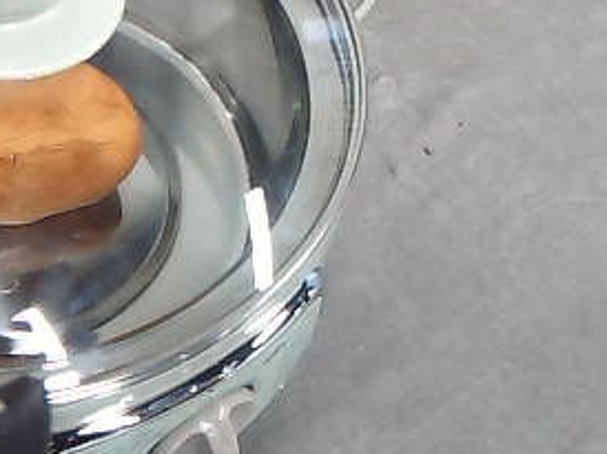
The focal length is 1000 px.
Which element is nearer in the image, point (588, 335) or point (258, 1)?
point (258, 1)

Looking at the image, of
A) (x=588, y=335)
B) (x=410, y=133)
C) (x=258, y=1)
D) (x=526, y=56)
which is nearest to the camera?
(x=258, y=1)

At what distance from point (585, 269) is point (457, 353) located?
0.090 meters

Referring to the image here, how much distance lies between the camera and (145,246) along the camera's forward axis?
43.3 cm

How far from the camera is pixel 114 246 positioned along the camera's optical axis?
1.405 ft

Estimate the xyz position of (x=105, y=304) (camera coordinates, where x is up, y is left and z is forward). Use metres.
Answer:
(-0.030, 0.078, 0.417)

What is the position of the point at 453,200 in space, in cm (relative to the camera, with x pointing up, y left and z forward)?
(1.3, -7.6, 51.2)

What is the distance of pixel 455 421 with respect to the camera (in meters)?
0.454

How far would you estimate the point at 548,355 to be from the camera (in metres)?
0.480

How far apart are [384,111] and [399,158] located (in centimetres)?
2.9

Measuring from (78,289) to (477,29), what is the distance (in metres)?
0.283

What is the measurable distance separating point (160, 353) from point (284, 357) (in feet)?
0.211

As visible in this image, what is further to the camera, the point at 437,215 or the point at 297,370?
the point at 437,215

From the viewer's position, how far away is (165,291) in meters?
0.420

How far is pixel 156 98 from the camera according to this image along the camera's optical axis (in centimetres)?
45.4

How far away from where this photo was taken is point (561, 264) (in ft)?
1.662

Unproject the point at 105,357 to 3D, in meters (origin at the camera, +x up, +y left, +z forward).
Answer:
(-0.037, 0.055, 0.299)

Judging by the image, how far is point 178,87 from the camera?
454mm

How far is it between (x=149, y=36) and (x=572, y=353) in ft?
0.816

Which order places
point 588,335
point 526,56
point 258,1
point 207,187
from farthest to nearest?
point 526,56 → point 588,335 → point 207,187 → point 258,1

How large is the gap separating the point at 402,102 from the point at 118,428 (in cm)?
28.2

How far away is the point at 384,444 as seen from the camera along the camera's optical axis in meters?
0.442

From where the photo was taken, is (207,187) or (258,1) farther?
(207,187)
